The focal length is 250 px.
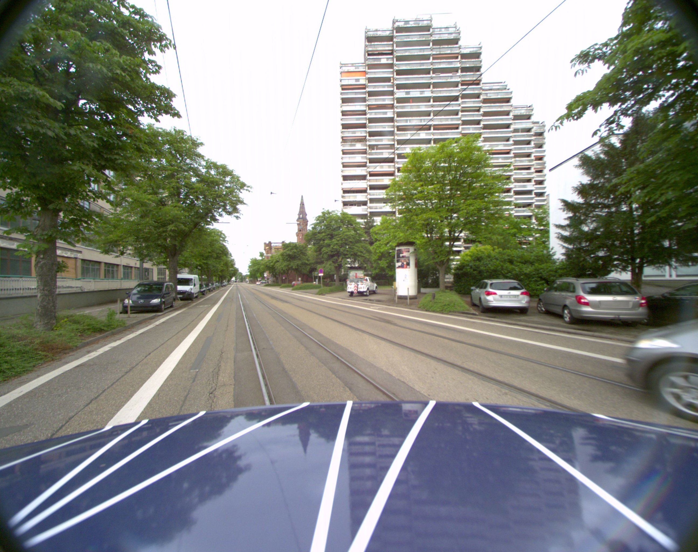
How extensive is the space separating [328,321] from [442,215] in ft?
29.0

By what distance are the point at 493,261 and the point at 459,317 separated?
10700 mm

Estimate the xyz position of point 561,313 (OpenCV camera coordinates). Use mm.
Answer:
(7358, 1202, 8543)

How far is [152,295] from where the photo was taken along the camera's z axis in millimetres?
13748

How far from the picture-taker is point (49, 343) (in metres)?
6.21

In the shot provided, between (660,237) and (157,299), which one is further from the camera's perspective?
(157,299)

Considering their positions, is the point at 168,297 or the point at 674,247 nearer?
the point at 674,247

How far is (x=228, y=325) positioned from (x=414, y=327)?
22.8 feet

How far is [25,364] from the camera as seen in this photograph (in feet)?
16.2

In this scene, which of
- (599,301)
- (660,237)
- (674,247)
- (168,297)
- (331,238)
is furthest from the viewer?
(331,238)

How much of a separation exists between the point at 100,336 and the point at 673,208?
18698 millimetres

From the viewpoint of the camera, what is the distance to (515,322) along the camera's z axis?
360 inches

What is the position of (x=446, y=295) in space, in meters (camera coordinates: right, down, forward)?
(5.39, 0.94, 13.74)

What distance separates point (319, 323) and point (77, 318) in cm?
796

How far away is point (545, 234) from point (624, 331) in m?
43.4

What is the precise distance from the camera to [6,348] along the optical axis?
5015 mm

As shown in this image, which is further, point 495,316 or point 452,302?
point 452,302

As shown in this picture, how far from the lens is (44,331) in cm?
650

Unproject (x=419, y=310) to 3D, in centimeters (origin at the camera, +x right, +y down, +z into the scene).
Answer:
(365, 169, 1288)

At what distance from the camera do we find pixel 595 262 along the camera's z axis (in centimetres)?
1164

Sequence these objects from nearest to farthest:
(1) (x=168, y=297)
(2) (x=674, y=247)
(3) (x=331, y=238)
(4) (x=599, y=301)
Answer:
(4) (x=599, y=301) < (2) (x=674, y=247) < (1) (x=168, y=297) < (3) (x=331, y=238)

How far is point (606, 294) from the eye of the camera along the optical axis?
331 inches

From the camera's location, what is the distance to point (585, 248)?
40.4ft
